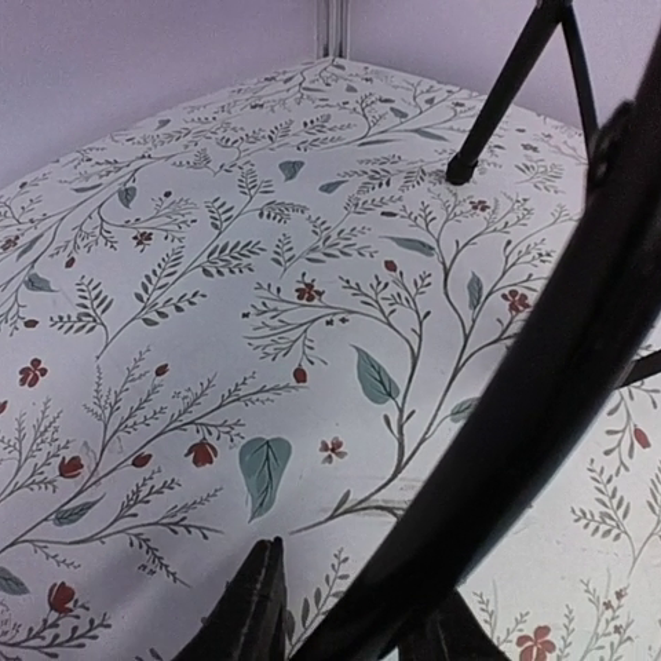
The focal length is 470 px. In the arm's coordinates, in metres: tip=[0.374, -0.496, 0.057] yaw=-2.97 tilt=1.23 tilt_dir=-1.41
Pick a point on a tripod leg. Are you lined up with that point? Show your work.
Tripod leg: at (544, 19)
Going straight down, the gripper lands at: (335, 604)
Gap right in the picture ≈ 0.081 m
Gap up in the picture ≈ 0.172 m
Picture right, in the arm's axes = (cos(yaw), sin(yaw)) = (cos(-2.97), sin(-2.97)) = (-0.985, -0.171)
Picture up, in the arm's axes = (-sin(yaw), cos(yaw)) = (0.171, -0.985)
Move = gap right · picture right + gap up · picture up = 0.081 · (-0.985, -0.171) + 0.172 · (0.171, -0.985) = (-0.050, -0.183) m
New position = tip + move = (0.374, -0.496) + (-0.050, -0.183) = (0.324, -0.679) m
Length of the move = √((-0.050)² + (-0.183)²) = 0.190 m
Lined up (within 0.02 m)? 0.190 ≥ 0.02, so no
